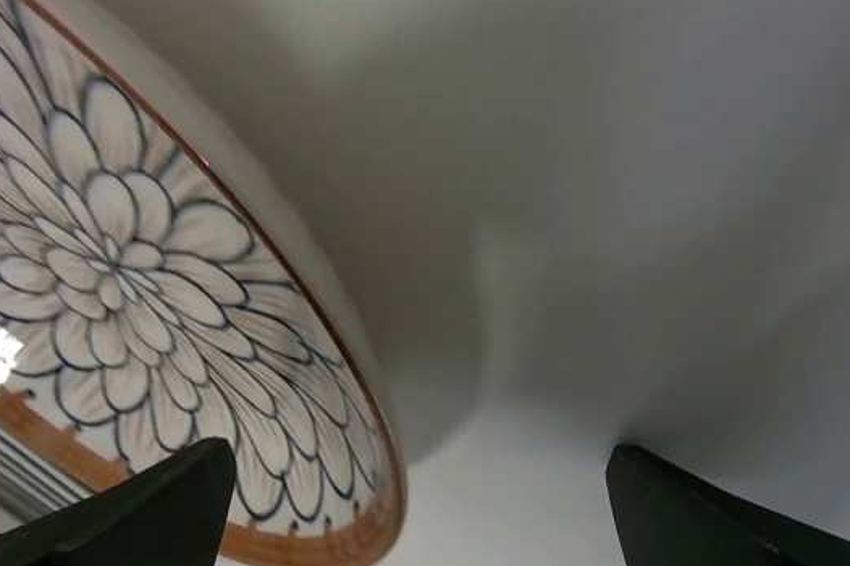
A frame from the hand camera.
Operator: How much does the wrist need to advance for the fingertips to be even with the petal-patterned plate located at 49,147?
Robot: About 0.059 m, forward only.
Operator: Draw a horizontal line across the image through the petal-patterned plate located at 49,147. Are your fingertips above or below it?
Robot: The fingertips appear below the petal-patterned plate located at 49,147 in the image.
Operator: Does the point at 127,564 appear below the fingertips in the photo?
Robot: Yes.
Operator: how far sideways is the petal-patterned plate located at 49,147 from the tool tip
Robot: 0.089 m left, more or less.
